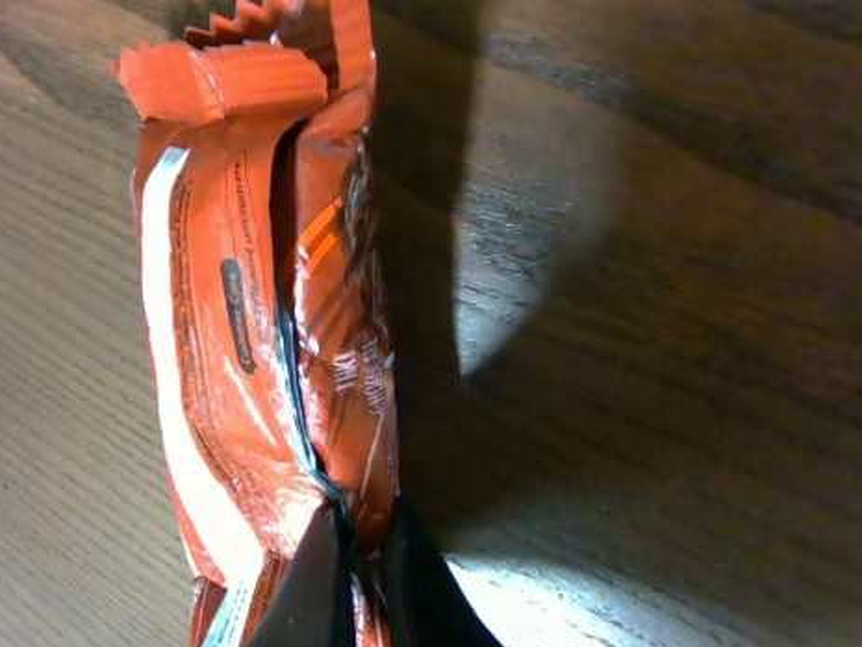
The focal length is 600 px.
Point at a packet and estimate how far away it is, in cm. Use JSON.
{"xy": [253, 93], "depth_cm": 7.8}
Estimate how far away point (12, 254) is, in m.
0.130
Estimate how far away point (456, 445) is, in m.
0.092
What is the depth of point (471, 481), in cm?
9.2
